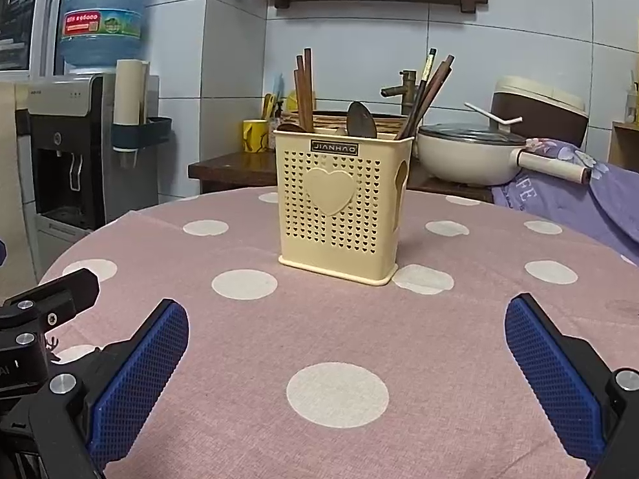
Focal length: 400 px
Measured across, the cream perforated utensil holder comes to 14 cm.
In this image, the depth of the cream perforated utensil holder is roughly 40 cm.
